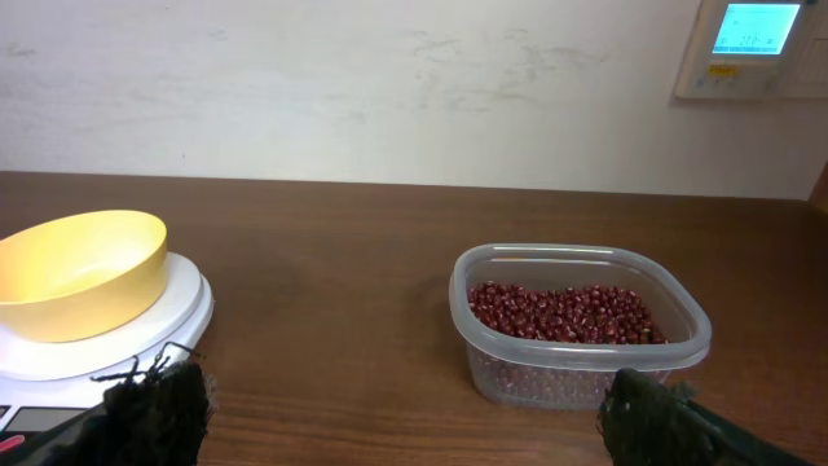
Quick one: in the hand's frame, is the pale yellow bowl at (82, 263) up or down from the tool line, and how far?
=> The gripper's vertical error to the pale yellow bowl at (82, 263), expressed in its own frame, is 95 mm down.
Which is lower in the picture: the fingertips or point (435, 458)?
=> In the picture, point (435, 458) appears lower than the fingertips.
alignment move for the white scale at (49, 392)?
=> 231 mm left and 132 mm down to line up with the white scale at (49, 392).
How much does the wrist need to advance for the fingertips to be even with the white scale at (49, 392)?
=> The white scale at (49, 392) is 126 mm ahead.
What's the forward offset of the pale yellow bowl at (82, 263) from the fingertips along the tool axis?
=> The pale yellow bowl at (82, 263) is 228 mm ahead.
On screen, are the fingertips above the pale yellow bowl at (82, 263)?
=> No.
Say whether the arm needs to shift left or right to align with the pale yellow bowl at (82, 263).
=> Left, that's it.
